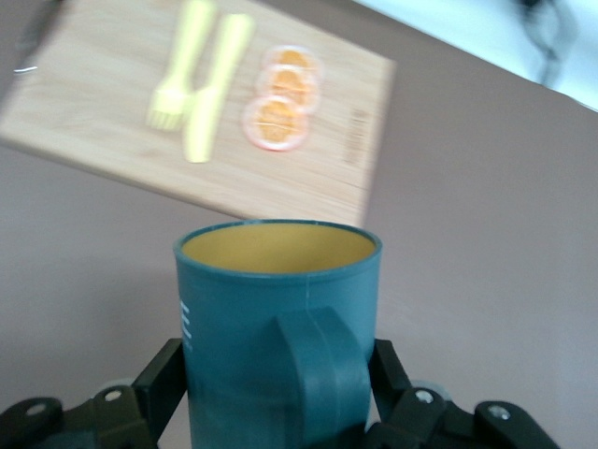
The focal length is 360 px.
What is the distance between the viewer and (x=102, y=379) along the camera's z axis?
0.286 m

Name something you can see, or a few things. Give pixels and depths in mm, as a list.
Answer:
- handle [322,375]: 92 mm

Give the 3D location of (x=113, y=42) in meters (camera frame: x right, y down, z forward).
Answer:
(-0.178, -0.176, 0.340)

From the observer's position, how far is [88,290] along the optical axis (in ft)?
0.978

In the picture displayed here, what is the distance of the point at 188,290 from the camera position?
4.41 inches

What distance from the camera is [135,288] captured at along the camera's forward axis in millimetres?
309

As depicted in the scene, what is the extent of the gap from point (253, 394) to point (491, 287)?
1.261ft

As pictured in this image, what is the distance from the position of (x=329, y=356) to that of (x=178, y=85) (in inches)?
12.73

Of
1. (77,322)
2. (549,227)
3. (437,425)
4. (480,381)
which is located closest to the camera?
(437,425)

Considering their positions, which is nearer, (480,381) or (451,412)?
(451,412)

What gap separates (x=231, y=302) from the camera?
0.103 meters

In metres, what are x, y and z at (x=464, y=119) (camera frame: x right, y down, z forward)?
(0.210, -0.141, 0.464)

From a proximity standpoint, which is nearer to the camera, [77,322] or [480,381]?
[77,322]

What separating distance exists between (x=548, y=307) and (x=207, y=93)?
0.453 meters

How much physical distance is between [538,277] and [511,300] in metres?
0.054

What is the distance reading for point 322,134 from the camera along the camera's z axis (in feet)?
1.243

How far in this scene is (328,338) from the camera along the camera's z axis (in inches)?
3.90

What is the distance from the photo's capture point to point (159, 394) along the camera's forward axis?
12.3cm
